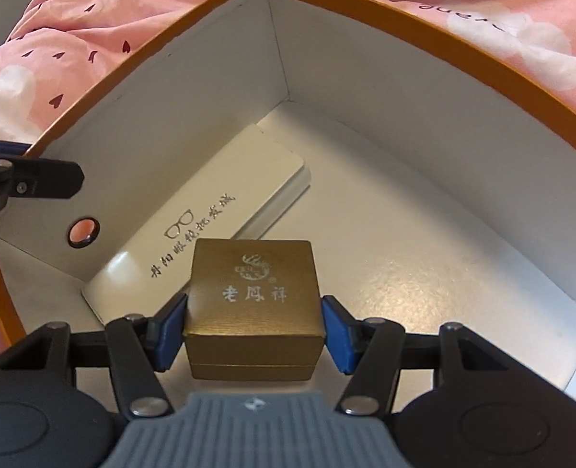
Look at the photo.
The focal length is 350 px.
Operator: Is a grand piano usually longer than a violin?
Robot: Yes, a grand piano is much longer than a violin.
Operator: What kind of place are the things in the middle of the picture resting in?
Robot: They are resting on the pale floor of a large open container with white walls and orange-brown edges.
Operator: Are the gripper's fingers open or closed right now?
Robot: They are open, with a clear gap between the two fingertips.
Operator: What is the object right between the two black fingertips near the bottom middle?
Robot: A small gold box
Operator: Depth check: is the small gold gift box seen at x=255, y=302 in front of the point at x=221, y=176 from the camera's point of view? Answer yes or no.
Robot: yes
